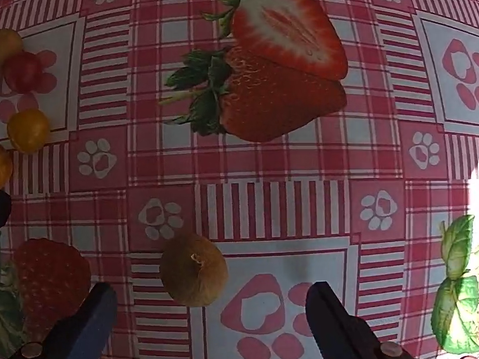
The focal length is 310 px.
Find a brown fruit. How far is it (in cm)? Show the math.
Location: (194, 273)
Edge pixels: (161, 260), (226, 281)
Size in the image = sqrt((226 - 161)^2 + (281 - 260)^2) = 68 px
Physical size: about 2.7 cm
Depth = focal length * physical size / size in the image = 310 * 2.7 / 68 = 12.3 cm
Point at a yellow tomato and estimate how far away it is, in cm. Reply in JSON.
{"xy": [29, 128], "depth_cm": 11.7}
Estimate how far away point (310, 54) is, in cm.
12.2
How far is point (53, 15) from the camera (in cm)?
13.1
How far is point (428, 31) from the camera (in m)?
0.117
